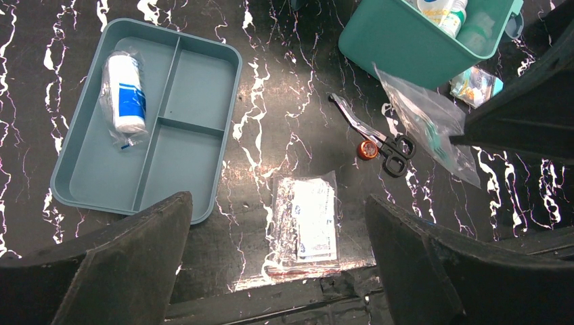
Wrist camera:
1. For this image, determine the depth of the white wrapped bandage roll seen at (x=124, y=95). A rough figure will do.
Around 31 centimetres.
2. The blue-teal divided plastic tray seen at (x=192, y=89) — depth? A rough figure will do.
Around 36 centimetres.
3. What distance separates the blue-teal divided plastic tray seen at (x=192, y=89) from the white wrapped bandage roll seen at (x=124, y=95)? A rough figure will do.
Around 8 centimetres.
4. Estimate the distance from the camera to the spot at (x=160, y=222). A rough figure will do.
Around 11 centimetres.
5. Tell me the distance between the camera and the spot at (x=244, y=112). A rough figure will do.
Around 37 centimetres.
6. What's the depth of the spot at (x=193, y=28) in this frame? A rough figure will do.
Around 38 centimetres.
